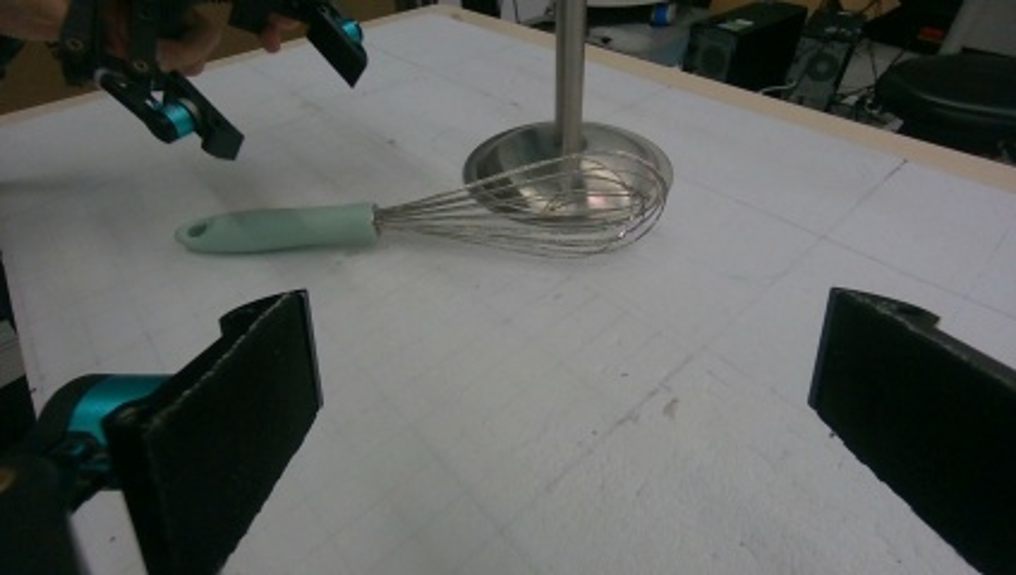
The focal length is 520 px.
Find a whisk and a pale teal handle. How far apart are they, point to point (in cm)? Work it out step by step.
Whisk: pixel (573, 204), depth ≈ 33.4 cm
Pale teal handle: pixel (262, 231), depth ≈ 30.5 cm
Offset in the image plane ≈ 18.7 cm
Depth offset = 33.4 - 30.5 = 2.9 cm
Distance = √(offset in the image plane² + depth offset²) = √(18.7² + 2.9²) = 18.9 cm
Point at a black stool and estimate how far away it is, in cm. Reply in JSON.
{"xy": [947, 92], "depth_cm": 90.6}
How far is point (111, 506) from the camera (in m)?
0.201
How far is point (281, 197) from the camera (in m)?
0.367
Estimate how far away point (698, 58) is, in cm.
160.4
